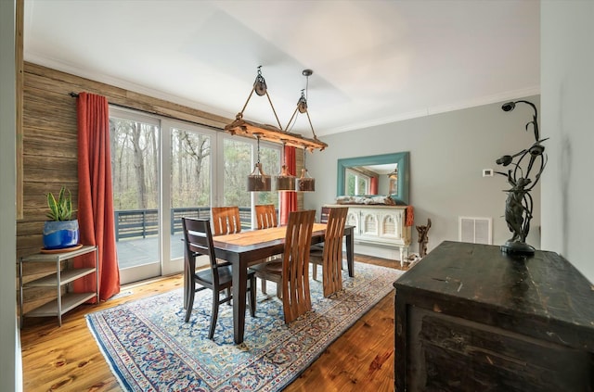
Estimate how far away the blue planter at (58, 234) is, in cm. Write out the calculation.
Endpoints: (42, 234), (79, 234)
Physical size ≈ 33.7 cm
Size in pixels = 79 - 42 = 37 px
Focal length ≈ 240 px
Depth = focal length × physical size / size in pixels = 240 × 33.7 / 37 = 218.6 cm
